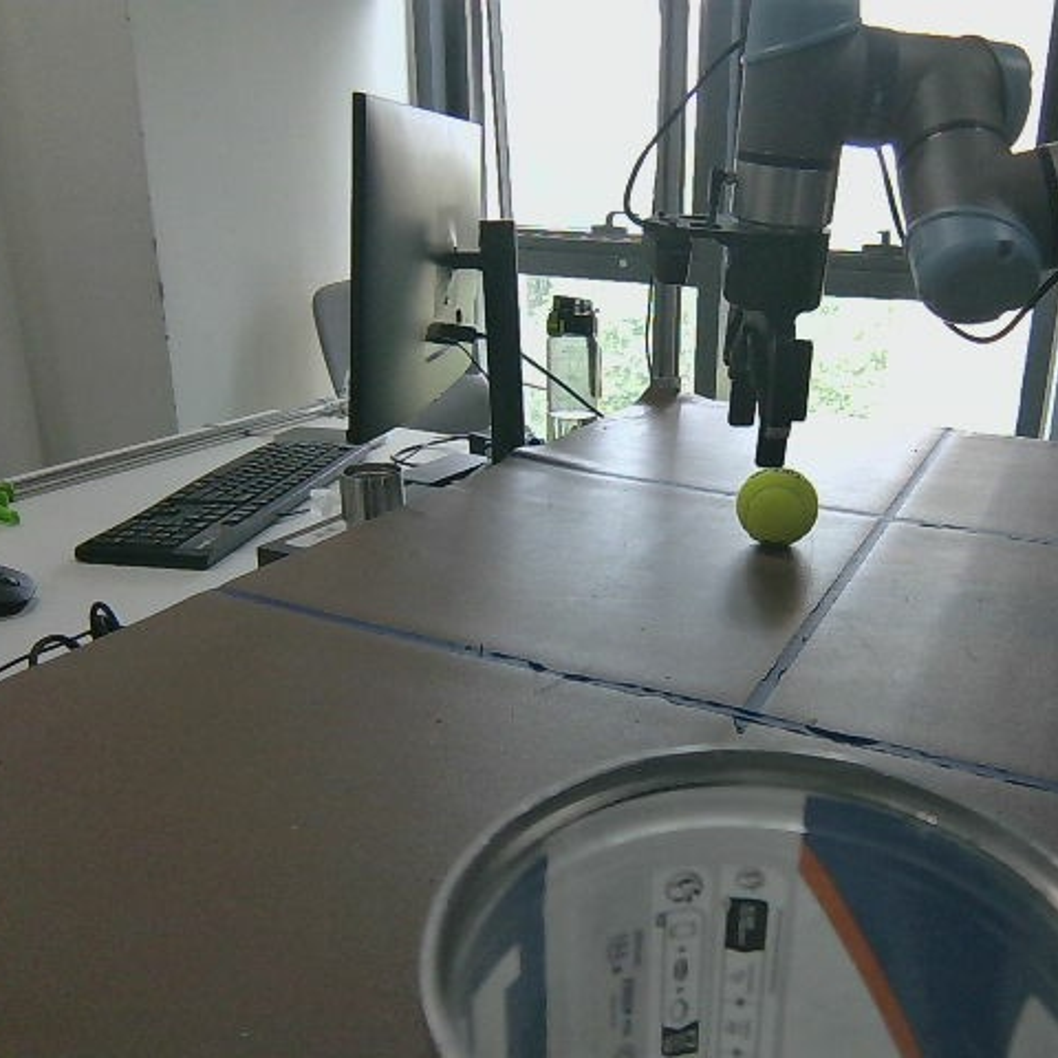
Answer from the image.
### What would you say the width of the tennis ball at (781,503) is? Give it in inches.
roughly 2.6 inches

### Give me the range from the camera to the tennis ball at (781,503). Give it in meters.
roughly 0.817 meters

